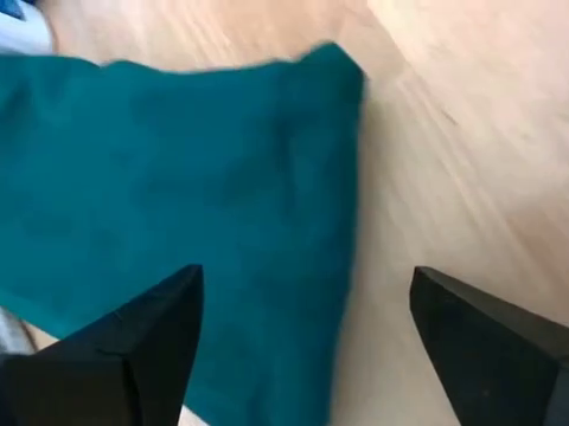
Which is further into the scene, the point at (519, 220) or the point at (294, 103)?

Looks like the point at (294, 103).

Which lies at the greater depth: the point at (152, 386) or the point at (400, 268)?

The point at (400, 268), I'd say.

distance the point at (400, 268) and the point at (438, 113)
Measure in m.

Approximately 0.040 m.

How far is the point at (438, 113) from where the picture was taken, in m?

It's 0.095 m away.

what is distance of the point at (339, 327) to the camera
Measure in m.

That's 0.107 m.

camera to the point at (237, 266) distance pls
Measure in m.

Roughly 0.123 m.

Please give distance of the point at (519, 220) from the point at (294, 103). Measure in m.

Close to 0.065 m.

